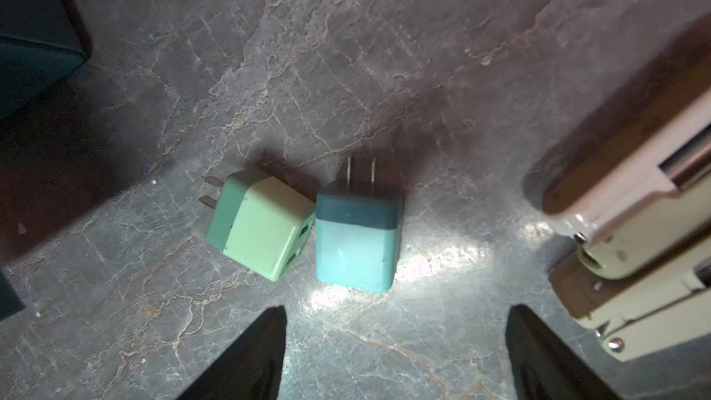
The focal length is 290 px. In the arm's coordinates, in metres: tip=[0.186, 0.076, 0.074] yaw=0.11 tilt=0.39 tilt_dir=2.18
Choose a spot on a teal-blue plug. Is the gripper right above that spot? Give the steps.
Teal-blue plug: at (358, 210)
Where the gripper would land: (417, 242)
Gap right in the picture ≈ -0.025 m
Gap up in the picture ≈ 0.023 m
Picture right, in the arm's axes = (cos(yaw), sin(yaw)) = (cos(0.11), sin(0.11)) = (0.994, 0.110)
Picture up, in the arm's axes = (-sin(yaw), cos(yaw)) = (-0.110, 0.994)
Move = gap right × picture right + gap up × picture up = -0.025 × (0.994, 0.110) + 0.023 × (-0.110, 0.994) = (-0.027, 0.020) m
New position = tip + move = (0.186, 0.076) + (-0.027, 0.020) = (0.159, 0.096) m
Distance to move = √((-0.027)² + 0.020²) = 0.034 m
Lined up (within 0.02 m)? 0.034 ≥ 0.02, so no
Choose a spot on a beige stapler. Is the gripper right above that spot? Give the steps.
Beige stapler: at (681, 210)
Where the gripper would land: (417, 242)
Gap right in the picture ≈ 0.105 m
Gap up in the picture ≈ 0.032 m
Picture right, in the arm's axes = (cos(yaw), sin(yaw)) = (cos(0.11), sin(0.11)) = (0.994, 0.110)
Picture up, in the arm's axes = (-sin(yaw), cos(yaw)) = (-0.110, 0.994)
Move = gap right × picture right + gap up × picture up = 0.105 × (0.994, 0.110) + 0.032 × (-0.110, 0.994) = (0.101, 0.043) m
New position = tip + move = (0.186, 0.076) + (0.101, 0.043) = (0.287, 0.119) m
Distance to move = √(0.101² + 0.043²) = 0.110 m
Lined up (within 0.02 m)? 0.110 ≥ 0.02, so no
